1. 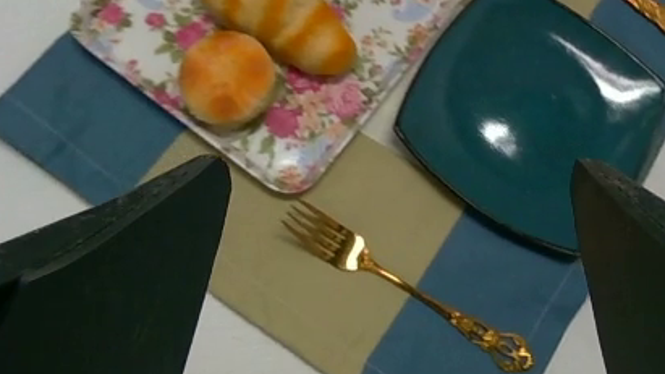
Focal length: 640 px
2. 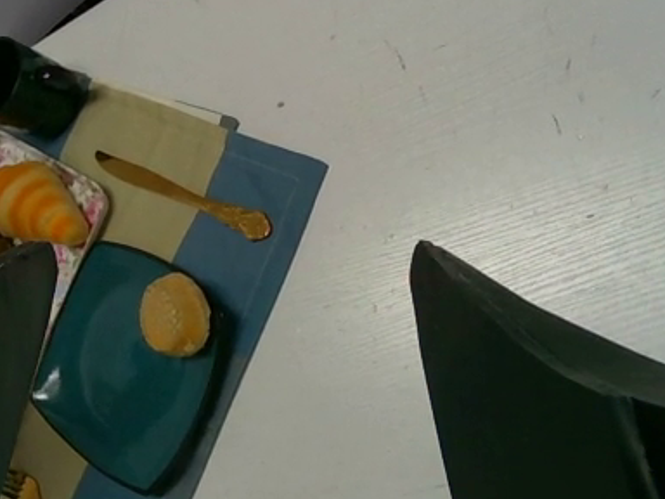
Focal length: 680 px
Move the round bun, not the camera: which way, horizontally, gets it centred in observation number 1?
right

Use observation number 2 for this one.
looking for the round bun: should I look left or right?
left

